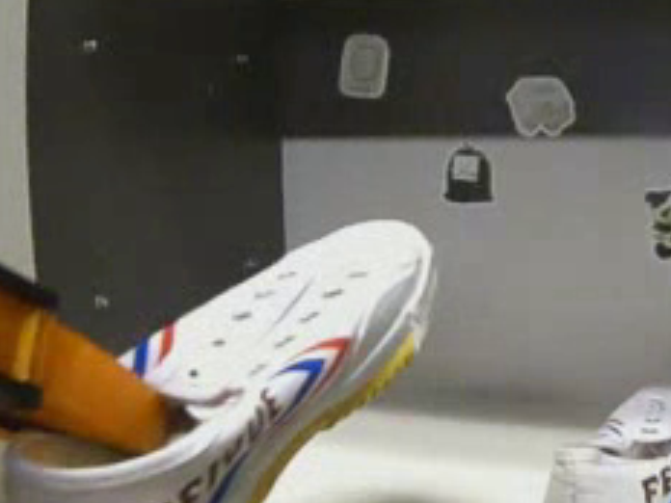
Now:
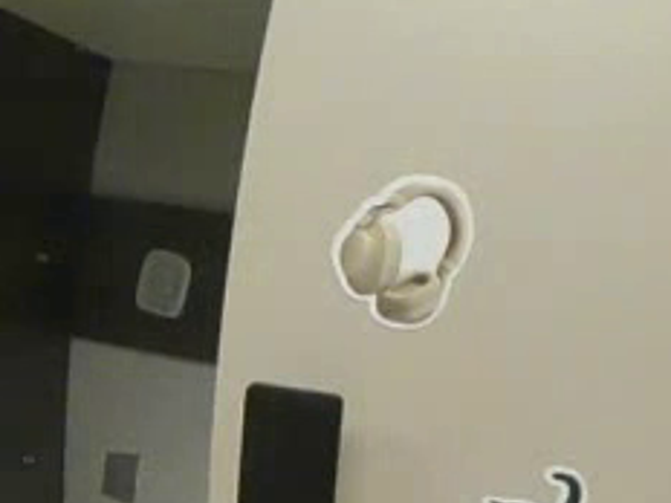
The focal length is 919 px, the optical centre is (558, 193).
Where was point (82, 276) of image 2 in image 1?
[283, 76]
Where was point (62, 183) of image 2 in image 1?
out of view
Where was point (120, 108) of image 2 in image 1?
out of view
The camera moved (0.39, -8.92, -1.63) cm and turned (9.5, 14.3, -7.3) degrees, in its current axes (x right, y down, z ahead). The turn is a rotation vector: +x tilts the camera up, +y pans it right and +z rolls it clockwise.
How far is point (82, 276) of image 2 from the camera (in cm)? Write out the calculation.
In image 1: (283, 76)
Lens distortion: too large to triangulate
Depth ≈ 62.5 cm
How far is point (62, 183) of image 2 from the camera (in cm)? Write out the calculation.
In image 1: out of view, so can't triangulate
Depth ≈ 58.8 cm
